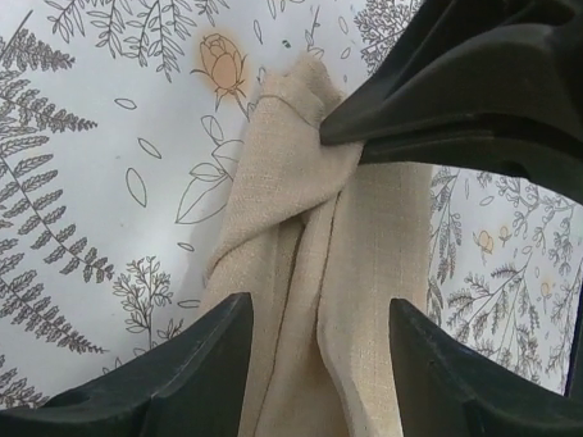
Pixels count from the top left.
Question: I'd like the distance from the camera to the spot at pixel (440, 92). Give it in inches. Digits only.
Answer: 5.0

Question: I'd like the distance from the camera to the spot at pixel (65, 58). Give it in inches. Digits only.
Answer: 6.0

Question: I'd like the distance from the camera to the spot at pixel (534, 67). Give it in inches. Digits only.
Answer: 3.5

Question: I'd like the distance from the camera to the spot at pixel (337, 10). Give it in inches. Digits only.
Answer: 8.6

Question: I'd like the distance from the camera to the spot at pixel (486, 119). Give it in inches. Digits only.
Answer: 5.0

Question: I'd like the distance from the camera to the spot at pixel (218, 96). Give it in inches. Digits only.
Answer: 7.1

